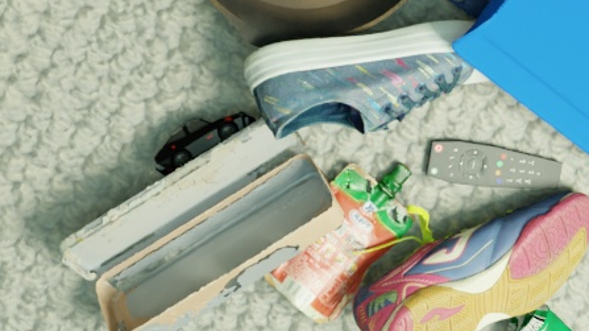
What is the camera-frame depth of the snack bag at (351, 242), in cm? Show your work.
Edge pixels: (277, 290), (409, 170)
Actual size across the line of sight ≈ 15.8 cm
Apparent size = √((409 − 277)² + (290 − 170)²) = 178 px
Focal length ≈ 1210 px
Depth = focal length × actual size / apparent size = 1210 × 15.8 / 178 = 107.4 cm
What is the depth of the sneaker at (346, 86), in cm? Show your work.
Edge pixels: (254, 97), (471, 67)
Actual size across the line of sight ≈ 18.5 cm
Apparent size = √((471 − 254)² + (97 − 67)²) = 219 px
Depth = focal length × actual size / apparent size = 1210 × 18.5 / 219 = 102.2 cm
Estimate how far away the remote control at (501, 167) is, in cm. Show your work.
Edge pixels: (425, 158), (561, 173)
Actual size across the line of sight ≈ 12.4 cm
Apparent size = √((561 − 425)² + (173 − 158)²) = 137 px
Depth = focal length × actual size / apparent size = 1210 × 12.4 / 137 = 109.5 cm
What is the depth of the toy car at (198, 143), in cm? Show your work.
Edge pixels: (156, 170), (250, 113)
Actual size across the line of sight ≈ 9.4 cm
Apparent size = √((250 − 156)² + (170 − 113)²) = 110 px
Depth = focal length × actual size / apparent size = 1210 × 9.4 / 110 = 103.4 cm
